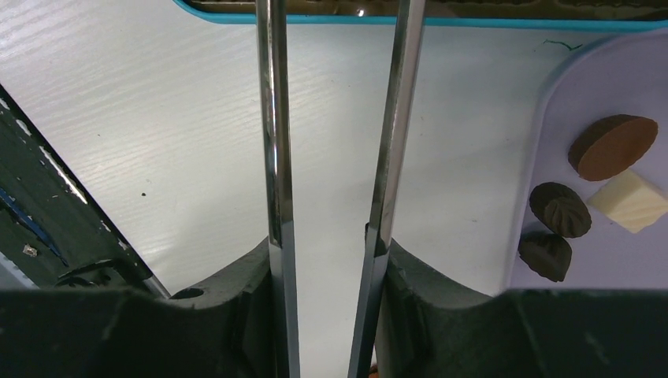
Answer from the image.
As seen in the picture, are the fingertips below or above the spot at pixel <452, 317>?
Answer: above
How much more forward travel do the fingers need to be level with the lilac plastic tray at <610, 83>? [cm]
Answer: 6.1 cm
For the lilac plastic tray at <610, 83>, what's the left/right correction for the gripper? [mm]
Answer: right: 136 mm
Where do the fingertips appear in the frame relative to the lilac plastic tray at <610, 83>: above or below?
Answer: below
